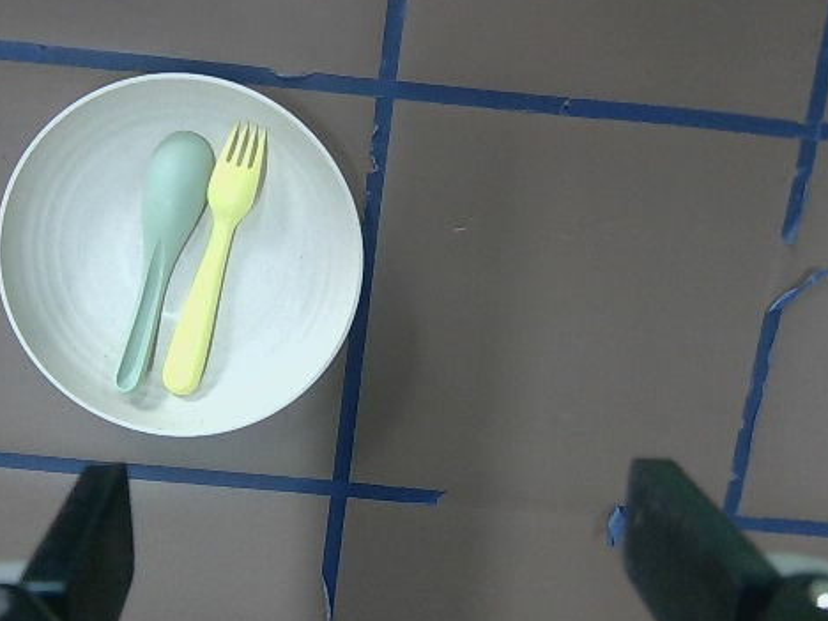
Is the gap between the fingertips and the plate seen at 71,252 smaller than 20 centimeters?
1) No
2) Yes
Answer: 1
